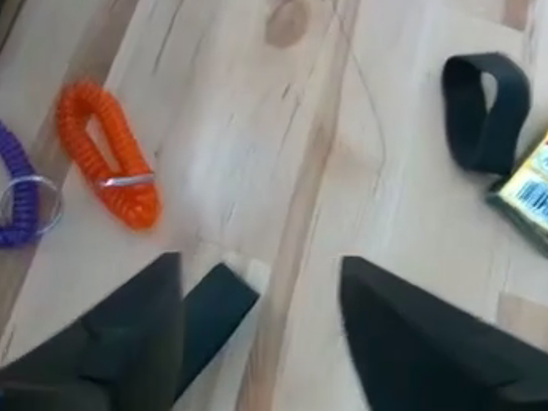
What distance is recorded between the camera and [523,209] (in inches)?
8.68

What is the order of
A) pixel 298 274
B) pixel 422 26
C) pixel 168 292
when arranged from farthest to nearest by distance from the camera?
1. pixel 422 26
2. pixel 298 274
3. pixel 168 292

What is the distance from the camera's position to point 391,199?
22.3 cm

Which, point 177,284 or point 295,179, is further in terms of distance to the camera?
point 295,179

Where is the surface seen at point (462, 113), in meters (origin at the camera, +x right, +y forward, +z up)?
(0.080, 0.231, 0.039)

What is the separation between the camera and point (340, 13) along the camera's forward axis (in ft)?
0.786

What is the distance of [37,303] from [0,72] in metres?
0.095

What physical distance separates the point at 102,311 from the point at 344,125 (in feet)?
0.554

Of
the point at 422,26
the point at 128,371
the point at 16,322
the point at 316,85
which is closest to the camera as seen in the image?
the point at 128,371

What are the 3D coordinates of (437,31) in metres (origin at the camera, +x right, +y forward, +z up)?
(0.075, 0.249, 0.082)

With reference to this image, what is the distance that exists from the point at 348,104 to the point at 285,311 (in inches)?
3.68

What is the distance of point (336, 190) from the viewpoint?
0.219 meters

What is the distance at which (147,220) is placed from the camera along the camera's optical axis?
0.613 ft

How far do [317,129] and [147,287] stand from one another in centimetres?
15.0

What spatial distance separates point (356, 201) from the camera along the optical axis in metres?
0.219

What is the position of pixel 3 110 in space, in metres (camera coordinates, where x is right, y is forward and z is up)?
(-0.107, 0.193, 0.038)

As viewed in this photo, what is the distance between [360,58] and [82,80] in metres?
0.123

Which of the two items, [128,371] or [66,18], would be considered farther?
[66,18]

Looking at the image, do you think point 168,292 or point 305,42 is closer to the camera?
point 168,292

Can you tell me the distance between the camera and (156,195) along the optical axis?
0.190 metres

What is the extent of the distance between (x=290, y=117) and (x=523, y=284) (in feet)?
0.391

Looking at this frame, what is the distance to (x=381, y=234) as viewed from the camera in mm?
218

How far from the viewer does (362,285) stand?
3.70 inches
